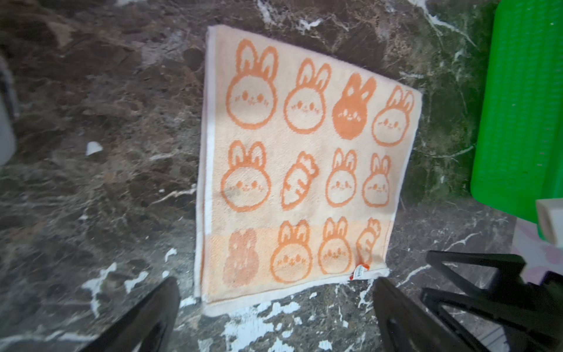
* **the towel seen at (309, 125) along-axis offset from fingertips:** 15.3cm.
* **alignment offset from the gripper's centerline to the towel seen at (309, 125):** 4.1cm right, 3.7cm up.
